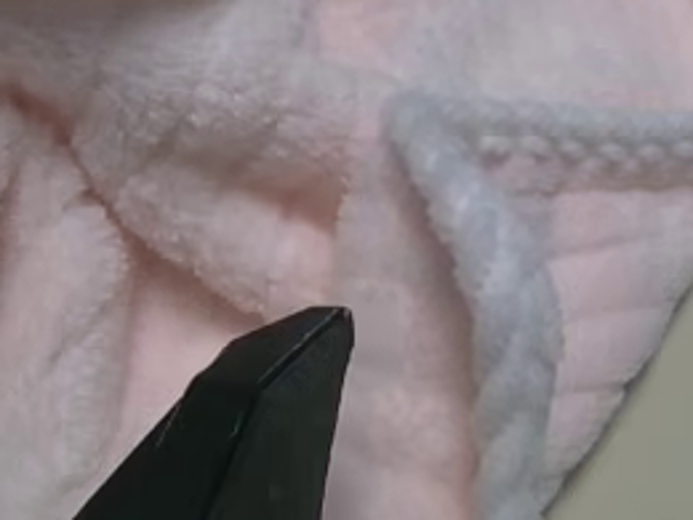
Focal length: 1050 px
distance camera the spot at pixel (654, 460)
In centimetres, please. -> 19.1 cm
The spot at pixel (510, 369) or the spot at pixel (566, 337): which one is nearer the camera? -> the spot at pixel (510, 369)
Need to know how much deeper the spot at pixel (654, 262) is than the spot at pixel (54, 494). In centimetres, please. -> 3.9 cm
